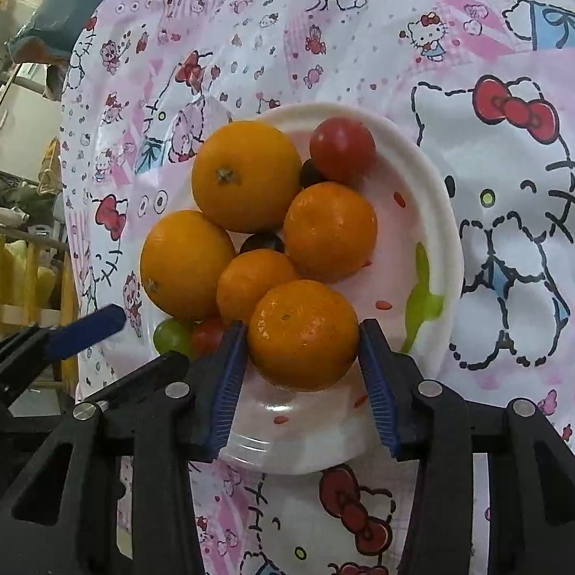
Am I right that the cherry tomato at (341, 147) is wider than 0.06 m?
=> Nope.
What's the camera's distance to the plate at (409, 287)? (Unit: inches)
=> The plate at (409, 287) is at a depth of 5.3 in.
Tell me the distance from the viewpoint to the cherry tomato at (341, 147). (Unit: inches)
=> The depth of the cherry tomato at (341, 147) is 5.3 in.
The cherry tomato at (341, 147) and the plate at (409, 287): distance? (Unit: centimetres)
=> Measured in 3D, the distance from the cherry tomato at (341, 147) to the plate at (409, 287) is 6.7 cm.
